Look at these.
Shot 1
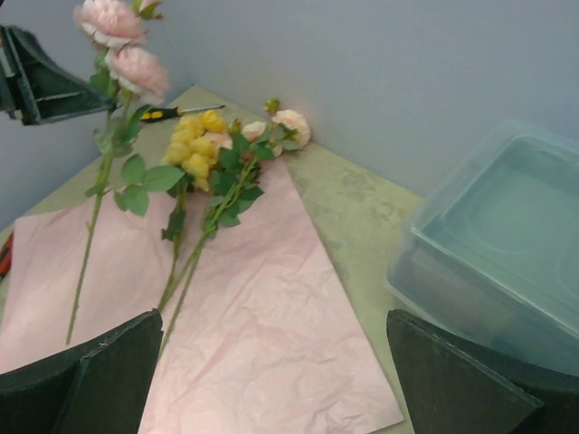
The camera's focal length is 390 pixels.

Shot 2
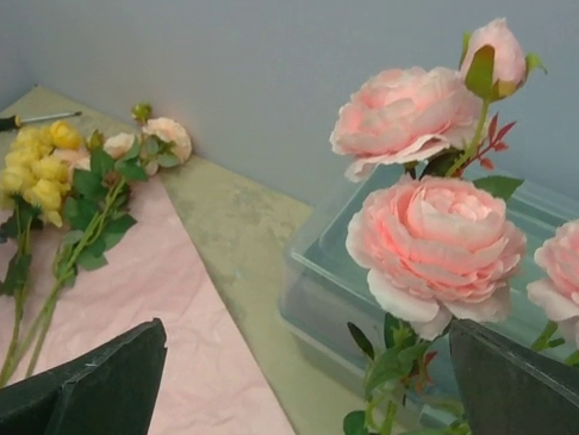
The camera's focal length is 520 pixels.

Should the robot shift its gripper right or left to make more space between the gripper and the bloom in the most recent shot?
left
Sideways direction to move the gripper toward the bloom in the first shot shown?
left
